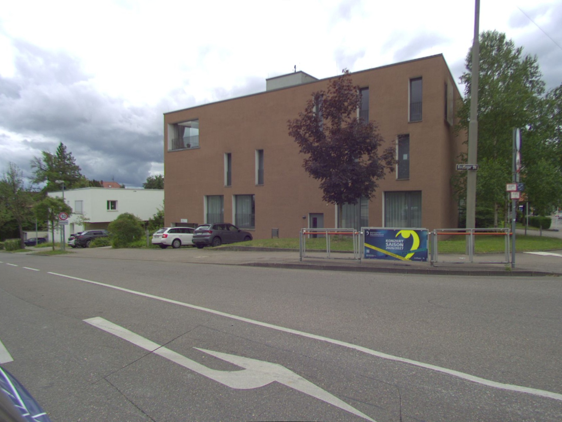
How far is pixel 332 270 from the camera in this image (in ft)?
34.6

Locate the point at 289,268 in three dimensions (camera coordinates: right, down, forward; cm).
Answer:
(28, 182, 1136)

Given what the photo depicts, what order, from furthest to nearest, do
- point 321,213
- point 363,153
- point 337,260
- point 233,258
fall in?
point 321,213 → point 363,153 → point 233,258 → point 337,260

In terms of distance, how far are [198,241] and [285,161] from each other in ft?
26.6

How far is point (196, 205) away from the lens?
29526mm

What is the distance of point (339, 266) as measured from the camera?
10517 millimetres

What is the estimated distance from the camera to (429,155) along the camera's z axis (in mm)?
19312

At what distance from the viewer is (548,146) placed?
59.0 feet

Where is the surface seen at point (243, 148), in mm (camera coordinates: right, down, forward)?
(-2823, -4567, 26630)

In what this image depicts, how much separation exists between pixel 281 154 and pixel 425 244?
52.9 feet

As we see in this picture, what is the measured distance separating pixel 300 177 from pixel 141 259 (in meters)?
11.3

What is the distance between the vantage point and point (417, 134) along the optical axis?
19.7m

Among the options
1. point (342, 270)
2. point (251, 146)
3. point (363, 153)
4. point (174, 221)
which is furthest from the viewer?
point (174, 221)

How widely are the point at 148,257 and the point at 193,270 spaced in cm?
802

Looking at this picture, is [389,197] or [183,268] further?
[389,197]

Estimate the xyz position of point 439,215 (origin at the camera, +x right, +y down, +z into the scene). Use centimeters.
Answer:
(871, 24, 1908)

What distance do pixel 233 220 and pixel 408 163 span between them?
13.6 m

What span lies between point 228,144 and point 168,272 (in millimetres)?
17259

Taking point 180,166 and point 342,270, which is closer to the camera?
point 342,270

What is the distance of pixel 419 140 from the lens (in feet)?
64.3

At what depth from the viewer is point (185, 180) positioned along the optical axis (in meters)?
30.2

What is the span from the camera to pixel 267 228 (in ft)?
83.7

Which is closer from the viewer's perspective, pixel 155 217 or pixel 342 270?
pixel 342 270
